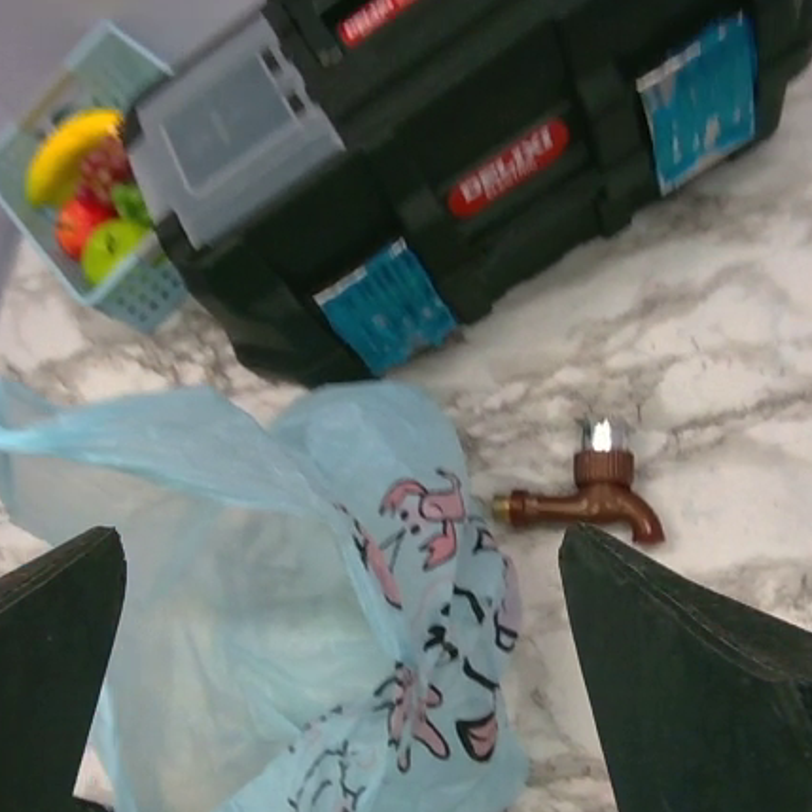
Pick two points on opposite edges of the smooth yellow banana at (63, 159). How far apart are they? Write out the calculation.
Physical span ≈ 12.1 cm
Endpoints: (33, 203), (97, 111)
Span in the image = √((97 − 33)² + (203 − 111)²) = 112 px
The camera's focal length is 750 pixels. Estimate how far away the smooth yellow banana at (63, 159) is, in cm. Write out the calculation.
Depth = focal length × physical span / span in the image = 750 × 12.1 / 112 = 81.0 cm
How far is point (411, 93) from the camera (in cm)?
39.4
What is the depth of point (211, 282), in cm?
42.1
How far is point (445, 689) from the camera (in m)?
0.384
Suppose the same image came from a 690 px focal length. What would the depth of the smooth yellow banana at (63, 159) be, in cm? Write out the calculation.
Depth = focal length × physical span / span in the image = 690 × 12.1 / 112 = 74.5 cm
